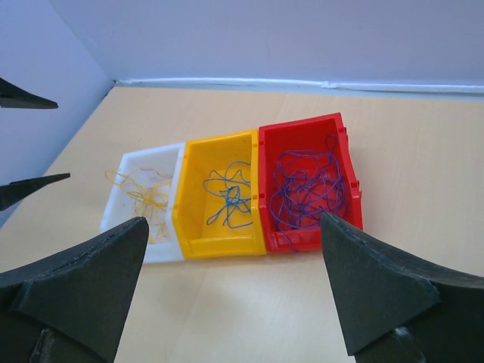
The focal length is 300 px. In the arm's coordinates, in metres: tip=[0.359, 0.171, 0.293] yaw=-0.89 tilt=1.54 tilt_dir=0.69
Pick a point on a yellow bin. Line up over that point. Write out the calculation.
Yellow bin: at (202, 240)
Going straight down, the gripper lands at: (308, 334)
Gap right in the picture ≈ -0.122 m
Gap up in the picture ≈ 0.116 m
Picture right, in the arm's axes = (cos(yaw), sin(yaw)) = (cos(-0.89), sin(-0.89)) = (0.629, -0.777)
Picture up, in the arm's axes = (-sin(yaw), cos(yaw)) = (0.777, 0.629)
Move = gap right × picture right + gap up × picture up = -0.122 × (0.629, -0.777) + 0.116 × (0.777, 0.629) = (0.013, 0.168) m
Target = tip + move = (0.359, 0.171) + (0.013, 0.168) = (0.372, 0.339) m
Length of the move = √(0.013² + 0.168²) = 0.169 m
Lined up before moving (within 0.02 m)? 0.169 ≥ 0.02, so no
